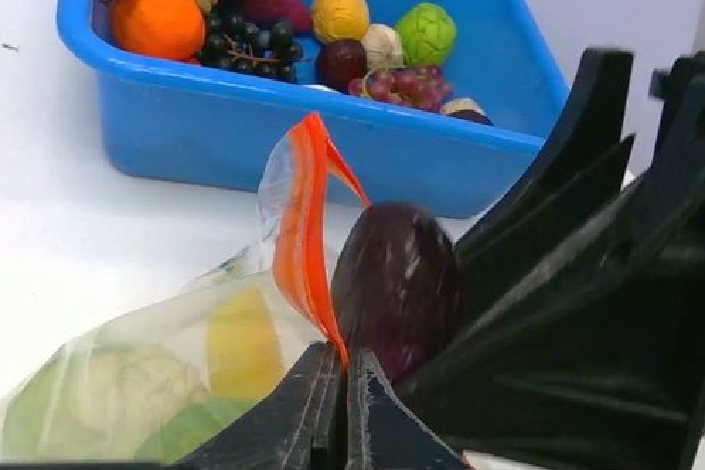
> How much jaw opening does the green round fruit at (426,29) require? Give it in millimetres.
around 56 mm
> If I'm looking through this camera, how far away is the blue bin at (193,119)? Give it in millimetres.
around 395 mm
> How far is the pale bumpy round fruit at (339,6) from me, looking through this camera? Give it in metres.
around 0.59 m
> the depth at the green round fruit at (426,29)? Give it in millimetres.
around 617 mm
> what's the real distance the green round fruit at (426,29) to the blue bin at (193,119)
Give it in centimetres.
around 32 cm
